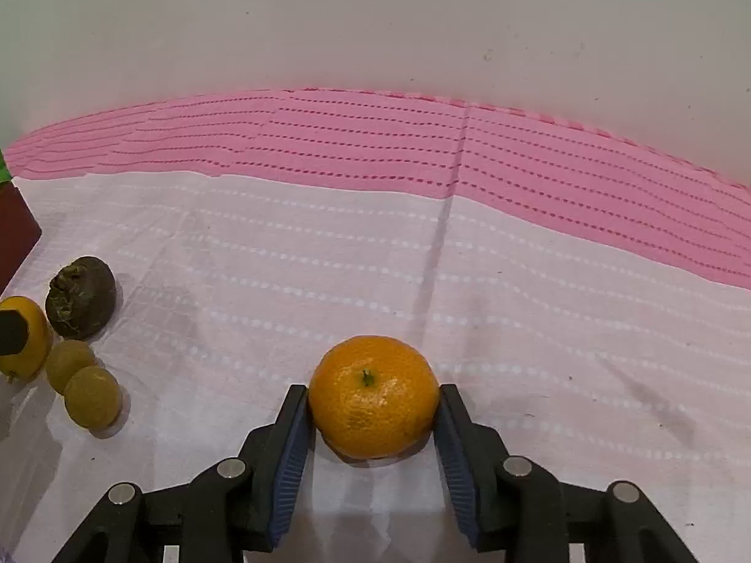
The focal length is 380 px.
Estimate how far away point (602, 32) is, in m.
0.20
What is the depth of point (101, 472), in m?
0.11
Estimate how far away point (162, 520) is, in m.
0.06
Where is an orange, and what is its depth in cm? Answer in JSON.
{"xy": [371, 389], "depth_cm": 10.1}
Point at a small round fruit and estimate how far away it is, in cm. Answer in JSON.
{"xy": [92, 394], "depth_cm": 10.9}
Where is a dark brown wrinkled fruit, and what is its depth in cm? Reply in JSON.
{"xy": [82, 298], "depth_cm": 13.4}
